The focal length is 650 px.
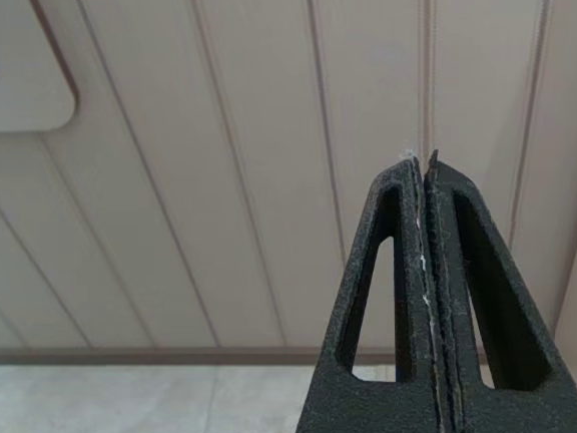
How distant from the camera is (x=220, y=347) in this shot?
114.2cm

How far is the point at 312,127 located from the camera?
0.77 metres

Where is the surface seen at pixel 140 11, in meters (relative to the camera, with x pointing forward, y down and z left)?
(0.687, -0.210, 0.148)

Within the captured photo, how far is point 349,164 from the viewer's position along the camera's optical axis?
2.656 ft

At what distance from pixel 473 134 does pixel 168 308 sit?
571mm

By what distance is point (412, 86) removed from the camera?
2.341 feet

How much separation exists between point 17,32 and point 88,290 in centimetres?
46.2

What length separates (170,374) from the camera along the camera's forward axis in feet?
3.79

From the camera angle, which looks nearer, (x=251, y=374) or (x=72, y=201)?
(x=72, y=201)

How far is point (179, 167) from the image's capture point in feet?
2.77

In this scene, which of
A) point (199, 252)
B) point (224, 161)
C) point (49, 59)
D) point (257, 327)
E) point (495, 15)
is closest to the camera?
point (495, 15)

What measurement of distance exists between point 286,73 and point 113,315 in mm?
564

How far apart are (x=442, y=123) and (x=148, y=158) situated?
1.196ft

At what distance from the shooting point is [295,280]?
3.251 feet

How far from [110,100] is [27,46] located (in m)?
0.10

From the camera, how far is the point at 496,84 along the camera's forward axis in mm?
696

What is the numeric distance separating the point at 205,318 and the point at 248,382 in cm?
14.1

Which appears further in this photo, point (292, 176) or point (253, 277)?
point (253, 277)

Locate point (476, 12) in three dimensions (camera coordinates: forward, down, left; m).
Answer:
(0.639, -0.206, -0.191)

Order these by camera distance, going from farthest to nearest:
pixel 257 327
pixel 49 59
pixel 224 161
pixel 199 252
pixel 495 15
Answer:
1. pixel 257 327
2. pixel 199 252
3. pixel 224 161
4. pixel 49 59
5. pixel 495 15

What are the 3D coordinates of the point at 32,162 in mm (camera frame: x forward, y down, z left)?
(863, -68, 317)

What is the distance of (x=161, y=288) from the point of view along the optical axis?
3.389 feet

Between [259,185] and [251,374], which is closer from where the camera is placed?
[259,185]
